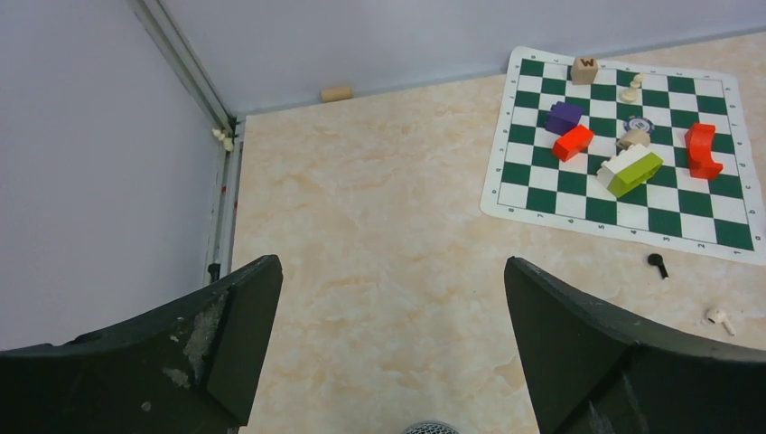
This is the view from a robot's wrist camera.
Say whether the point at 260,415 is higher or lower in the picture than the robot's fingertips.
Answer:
In the picture, the point at 260,415 appears lower than the robot's fingertips.
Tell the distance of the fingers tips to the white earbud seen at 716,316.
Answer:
44.5 cm in a straight line.
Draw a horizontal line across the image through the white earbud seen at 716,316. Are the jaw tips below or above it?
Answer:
The jaw tips appear above the white earbud seen at 716,316 in the image.
